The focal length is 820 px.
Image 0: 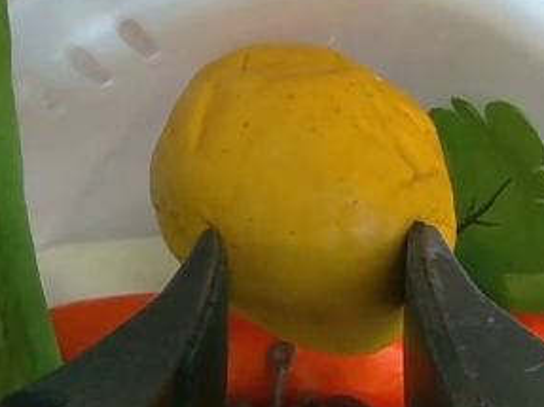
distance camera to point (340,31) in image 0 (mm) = 182
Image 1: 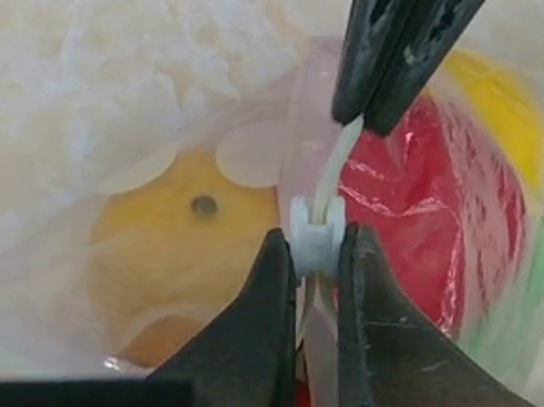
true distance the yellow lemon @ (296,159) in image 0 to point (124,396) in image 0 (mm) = 74
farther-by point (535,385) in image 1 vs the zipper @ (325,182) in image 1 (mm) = 210
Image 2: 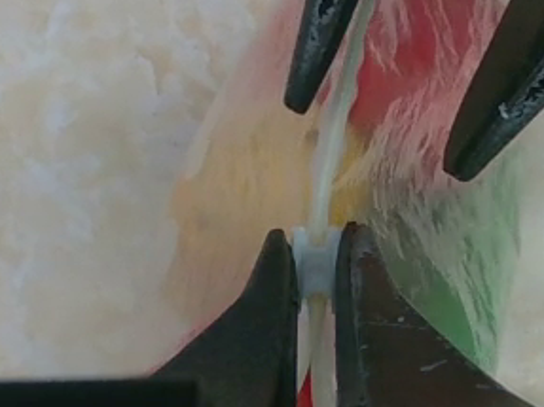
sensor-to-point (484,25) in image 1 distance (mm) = 373
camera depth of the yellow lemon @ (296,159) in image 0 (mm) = 145
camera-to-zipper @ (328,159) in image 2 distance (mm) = 150
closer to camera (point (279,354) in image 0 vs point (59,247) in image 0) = point (279,354) in image 0
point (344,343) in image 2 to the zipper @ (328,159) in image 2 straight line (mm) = 59
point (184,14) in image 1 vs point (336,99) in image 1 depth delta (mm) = 260
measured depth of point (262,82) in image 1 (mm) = 389
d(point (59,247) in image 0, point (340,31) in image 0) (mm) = 128
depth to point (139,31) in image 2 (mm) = 408
